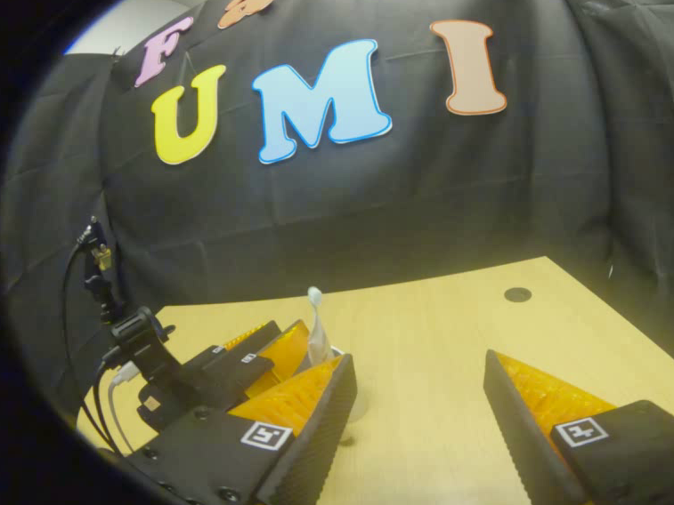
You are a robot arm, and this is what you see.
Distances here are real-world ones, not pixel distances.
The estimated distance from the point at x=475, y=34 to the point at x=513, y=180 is 45.5 cm.
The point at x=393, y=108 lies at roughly 56.7 cm from the camera.
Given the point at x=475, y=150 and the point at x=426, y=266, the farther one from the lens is the point at x=426, y=266.
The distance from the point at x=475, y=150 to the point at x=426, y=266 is 34.7 cm.
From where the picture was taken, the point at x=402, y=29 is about 48.4 cm away.
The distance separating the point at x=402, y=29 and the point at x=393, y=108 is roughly 25.9 cm.
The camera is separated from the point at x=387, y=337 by 45.0 cm.
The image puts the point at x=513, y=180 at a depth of 56.3 cm.
